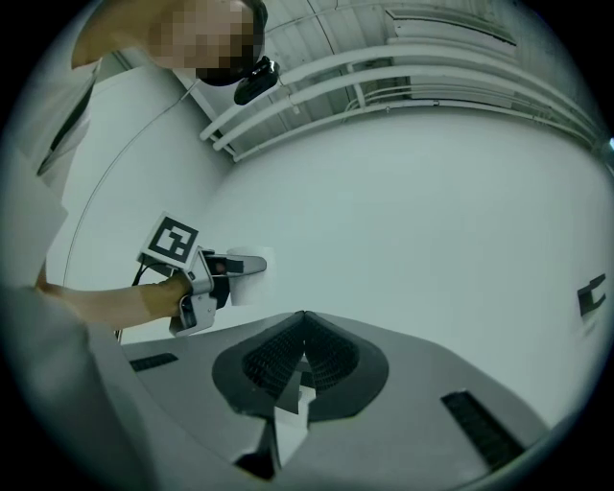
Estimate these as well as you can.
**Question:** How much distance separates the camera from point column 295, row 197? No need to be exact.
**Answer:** 71 cm

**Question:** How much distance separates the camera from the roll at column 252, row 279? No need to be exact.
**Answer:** 25 cm

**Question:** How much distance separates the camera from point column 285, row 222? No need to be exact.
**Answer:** 64 cm

